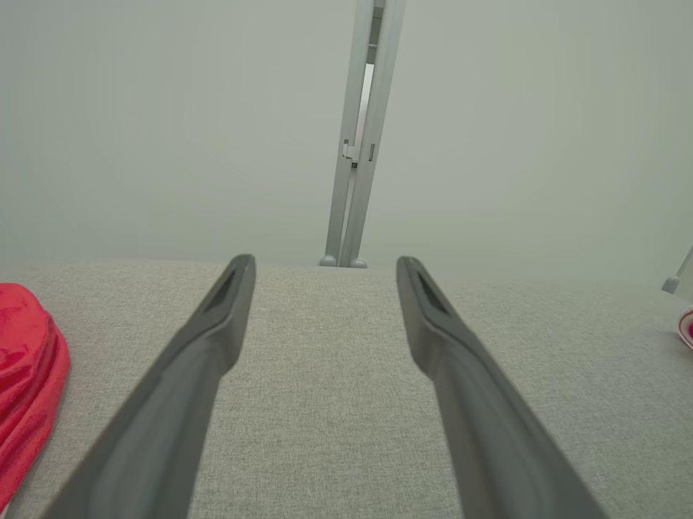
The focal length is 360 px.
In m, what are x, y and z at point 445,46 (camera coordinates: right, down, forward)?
(0.186, -0.401, 0.664)

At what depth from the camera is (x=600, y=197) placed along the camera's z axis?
0.898 metres

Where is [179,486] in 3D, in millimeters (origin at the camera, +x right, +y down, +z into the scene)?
(-29, 40, 60)

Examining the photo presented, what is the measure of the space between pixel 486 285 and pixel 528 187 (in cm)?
43.6

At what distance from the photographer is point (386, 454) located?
0.248m

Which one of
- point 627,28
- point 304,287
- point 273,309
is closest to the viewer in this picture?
point 273,309

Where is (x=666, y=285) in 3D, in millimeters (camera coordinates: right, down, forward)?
(932, 74, 1089)

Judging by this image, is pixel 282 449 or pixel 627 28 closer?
pixel 282 449

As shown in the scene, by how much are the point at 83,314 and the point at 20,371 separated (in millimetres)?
122

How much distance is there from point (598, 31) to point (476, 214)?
42.4 cm

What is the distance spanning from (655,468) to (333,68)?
0.685 metres

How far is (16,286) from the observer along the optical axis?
288 millimetres

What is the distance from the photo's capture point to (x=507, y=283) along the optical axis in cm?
54.2

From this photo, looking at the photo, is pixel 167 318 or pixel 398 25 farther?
pixel 398 25

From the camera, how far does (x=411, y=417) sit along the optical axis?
277 mm

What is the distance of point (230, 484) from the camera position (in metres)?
0.211

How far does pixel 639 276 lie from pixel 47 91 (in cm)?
148.2

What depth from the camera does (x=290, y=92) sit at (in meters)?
0.653

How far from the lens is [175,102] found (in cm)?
61.8

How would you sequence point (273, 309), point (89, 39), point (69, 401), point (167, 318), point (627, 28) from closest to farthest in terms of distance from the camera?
point (69, 401) < point (167, 318) < point (273, 309) < point (89, 39) < point (627, 28)

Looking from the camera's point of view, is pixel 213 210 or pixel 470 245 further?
pixel 470 245

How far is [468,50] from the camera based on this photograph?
0.675m

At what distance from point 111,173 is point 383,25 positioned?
0.587m
